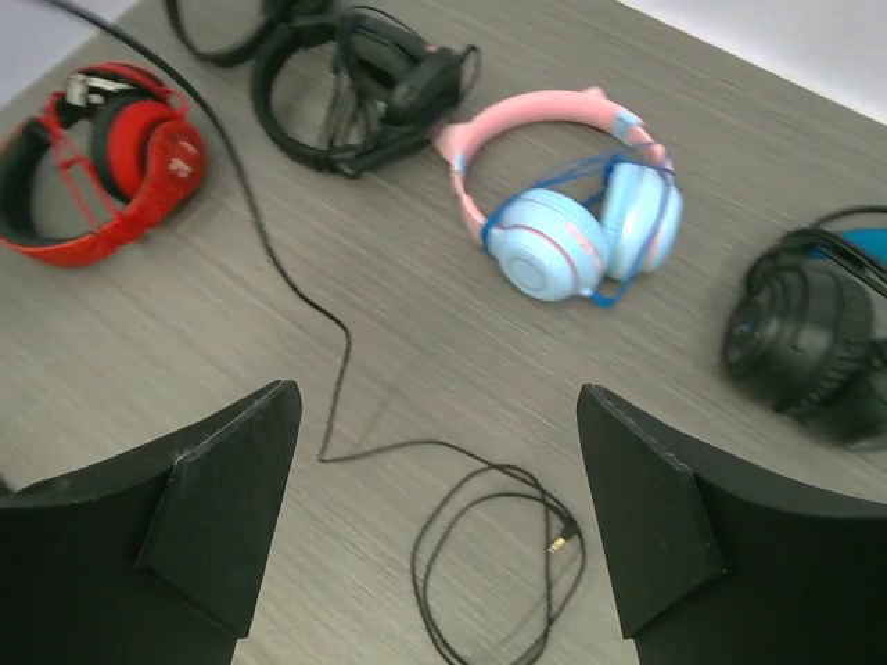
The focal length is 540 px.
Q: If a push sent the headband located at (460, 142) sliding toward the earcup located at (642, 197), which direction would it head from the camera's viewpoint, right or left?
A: right
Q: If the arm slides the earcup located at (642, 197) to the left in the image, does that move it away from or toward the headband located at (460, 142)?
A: toward
